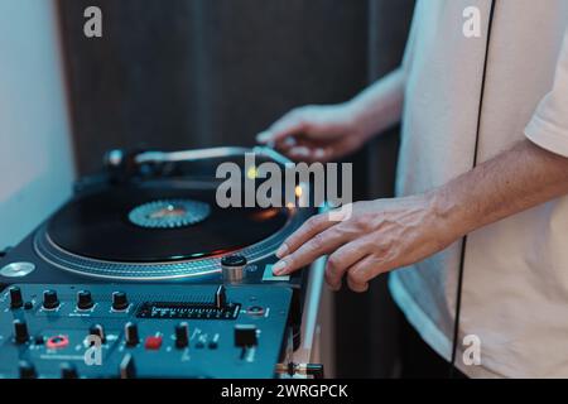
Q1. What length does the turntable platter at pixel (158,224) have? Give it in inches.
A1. 11.8 in

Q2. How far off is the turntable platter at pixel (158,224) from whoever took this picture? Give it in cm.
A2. 131.4 cm

